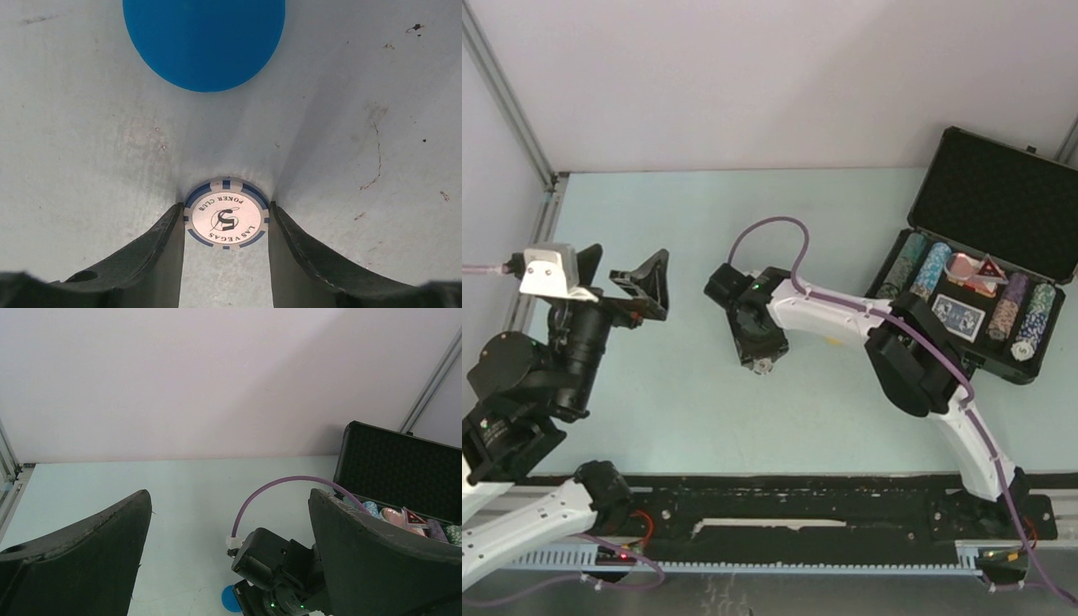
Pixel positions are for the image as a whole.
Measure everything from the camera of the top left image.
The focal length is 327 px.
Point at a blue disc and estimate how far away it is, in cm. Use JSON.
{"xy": [204, 36], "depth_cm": 10.5}
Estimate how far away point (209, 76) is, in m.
0.112
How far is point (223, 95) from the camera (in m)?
0.120
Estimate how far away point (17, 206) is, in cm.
15.3
